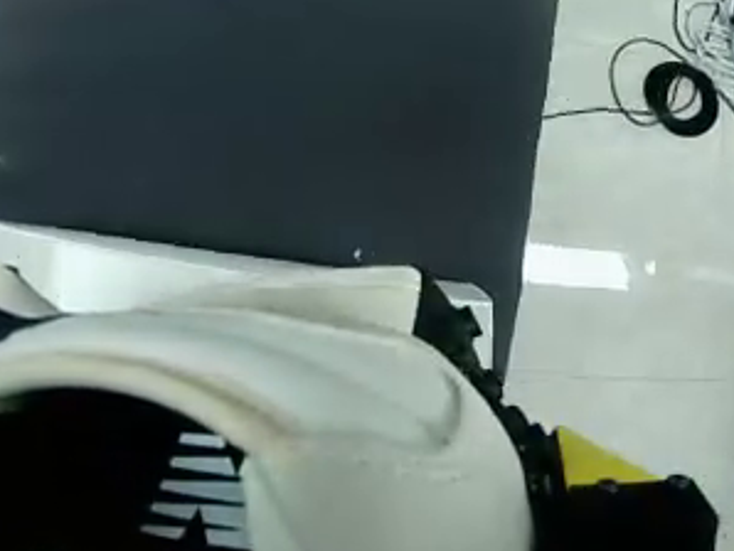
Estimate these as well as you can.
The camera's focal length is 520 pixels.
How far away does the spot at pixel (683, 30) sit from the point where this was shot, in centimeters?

102.6

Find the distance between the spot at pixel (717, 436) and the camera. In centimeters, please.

106.4

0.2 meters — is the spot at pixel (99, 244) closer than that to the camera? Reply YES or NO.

NO

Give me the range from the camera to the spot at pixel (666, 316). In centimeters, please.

107.1

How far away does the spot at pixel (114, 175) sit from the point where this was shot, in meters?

0.410

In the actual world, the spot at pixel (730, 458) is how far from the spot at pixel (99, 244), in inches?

56.3

